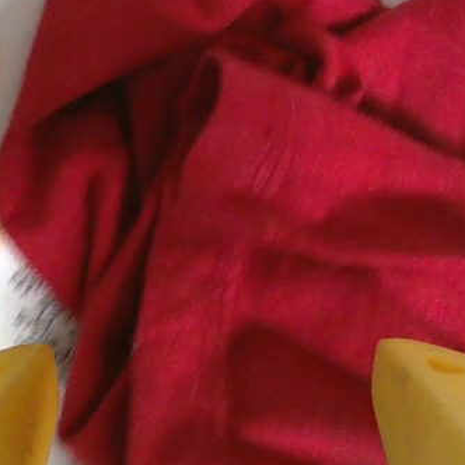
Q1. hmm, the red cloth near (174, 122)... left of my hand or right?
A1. Left

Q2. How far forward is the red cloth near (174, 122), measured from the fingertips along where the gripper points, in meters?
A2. About 0.074 meters

